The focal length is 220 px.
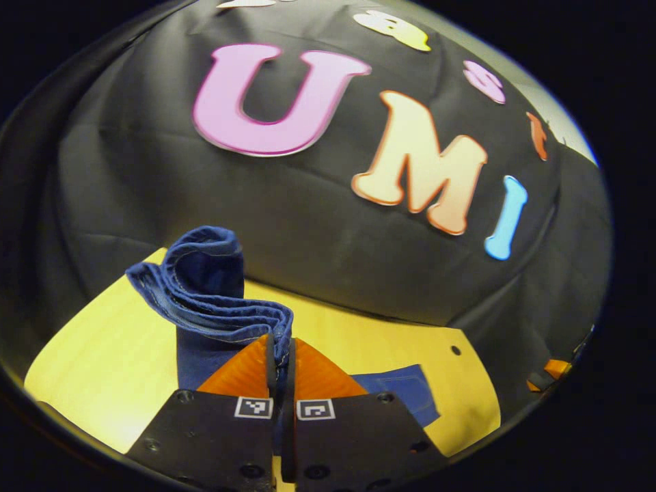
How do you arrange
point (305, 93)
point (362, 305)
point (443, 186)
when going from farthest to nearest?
point (362, 305), point (443, 186), point (305, 93)

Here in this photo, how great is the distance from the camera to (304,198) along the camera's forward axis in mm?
403

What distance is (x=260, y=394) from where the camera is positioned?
67 mm

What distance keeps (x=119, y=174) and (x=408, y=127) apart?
0.652 meters

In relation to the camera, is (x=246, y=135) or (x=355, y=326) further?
(x=355, y=326)

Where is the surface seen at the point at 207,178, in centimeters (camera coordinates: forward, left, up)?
(36.6, 23.2, 15.7)

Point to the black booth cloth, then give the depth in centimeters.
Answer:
[294, 205], 41.0 centimeters

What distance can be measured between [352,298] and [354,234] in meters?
0.195

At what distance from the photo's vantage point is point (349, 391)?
0.248ft

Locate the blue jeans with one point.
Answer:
[208, 290]

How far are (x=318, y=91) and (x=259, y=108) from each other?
0.355 ft

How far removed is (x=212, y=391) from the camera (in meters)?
0.062

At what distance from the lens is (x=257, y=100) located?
0.283 metres

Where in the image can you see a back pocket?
[403, 393]

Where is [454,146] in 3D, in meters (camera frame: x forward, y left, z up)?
(0.355, -0.276, 0.229)

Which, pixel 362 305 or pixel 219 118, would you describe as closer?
pixel 219 118

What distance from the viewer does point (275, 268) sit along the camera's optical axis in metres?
0.494

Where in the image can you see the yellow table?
[109, 369]

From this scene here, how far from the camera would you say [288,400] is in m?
0.067

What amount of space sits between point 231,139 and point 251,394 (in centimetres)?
40.9

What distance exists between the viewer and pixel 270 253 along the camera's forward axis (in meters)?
0.473
